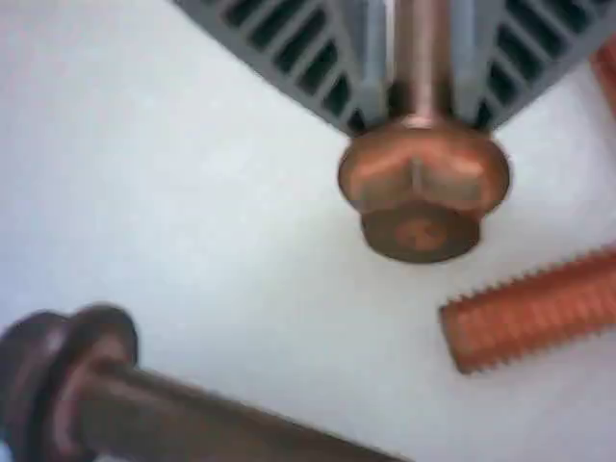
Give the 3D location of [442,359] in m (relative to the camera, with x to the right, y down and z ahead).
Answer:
(0.035, 0.034, 0.114)

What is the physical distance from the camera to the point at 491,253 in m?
0.123

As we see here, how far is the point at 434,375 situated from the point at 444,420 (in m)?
0.010

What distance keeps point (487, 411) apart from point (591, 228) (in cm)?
5.8

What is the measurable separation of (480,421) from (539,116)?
0.308ft

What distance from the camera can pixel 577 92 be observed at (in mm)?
139

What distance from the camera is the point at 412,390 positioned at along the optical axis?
0.112 m

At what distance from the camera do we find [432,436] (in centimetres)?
10.6

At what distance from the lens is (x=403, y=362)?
0.115m

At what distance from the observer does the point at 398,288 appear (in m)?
0.124

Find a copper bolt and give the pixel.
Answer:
(421, 188)

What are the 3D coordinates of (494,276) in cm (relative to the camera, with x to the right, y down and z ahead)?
(5.1, 1.3, 12.0)

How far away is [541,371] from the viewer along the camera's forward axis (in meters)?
0.107

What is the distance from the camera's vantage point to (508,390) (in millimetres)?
107

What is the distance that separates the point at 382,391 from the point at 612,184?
87 mm
